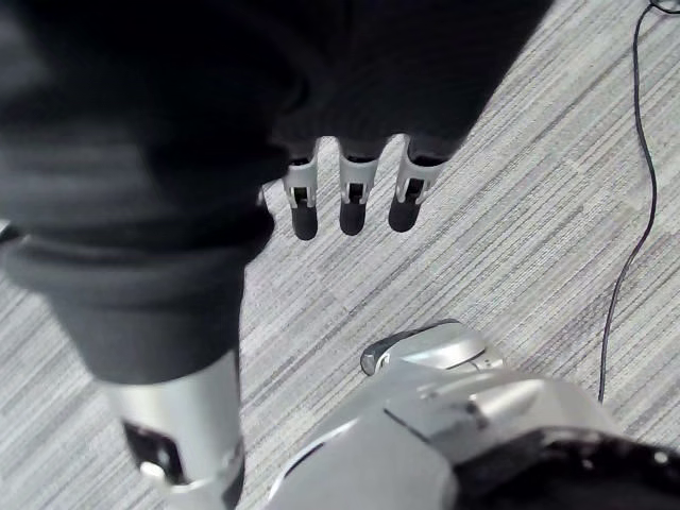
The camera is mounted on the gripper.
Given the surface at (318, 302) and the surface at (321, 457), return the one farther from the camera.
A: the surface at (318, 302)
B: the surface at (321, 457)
A
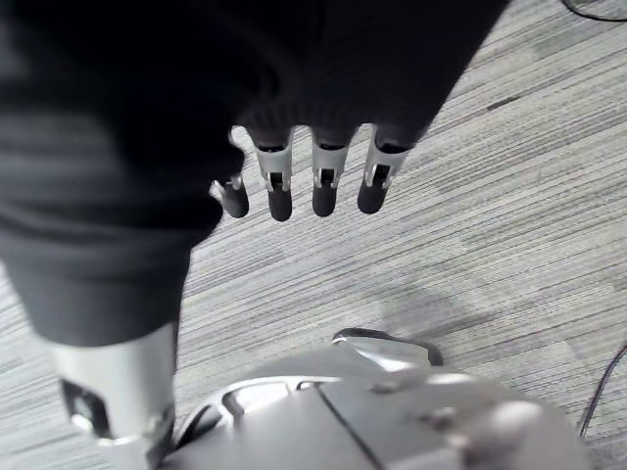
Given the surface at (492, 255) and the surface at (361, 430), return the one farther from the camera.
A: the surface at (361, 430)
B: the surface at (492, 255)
B
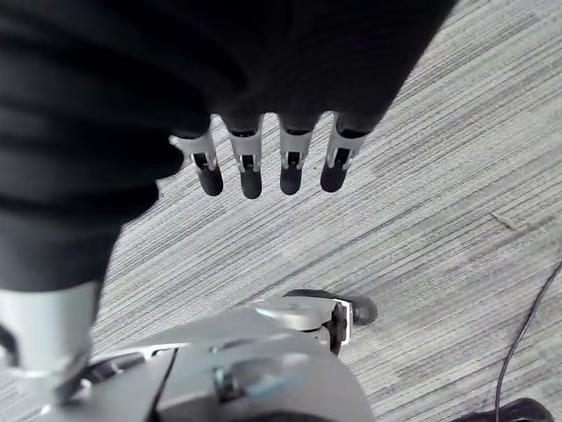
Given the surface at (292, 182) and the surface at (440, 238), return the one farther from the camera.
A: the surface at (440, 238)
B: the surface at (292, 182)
A
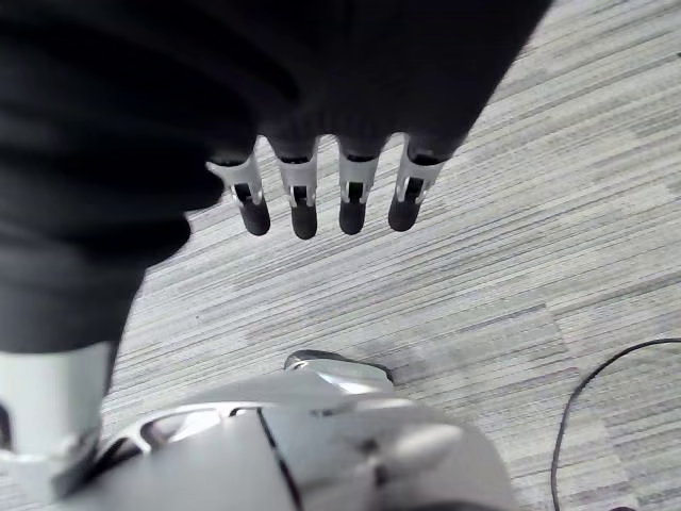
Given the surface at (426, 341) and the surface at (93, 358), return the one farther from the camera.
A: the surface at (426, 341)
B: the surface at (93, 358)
A
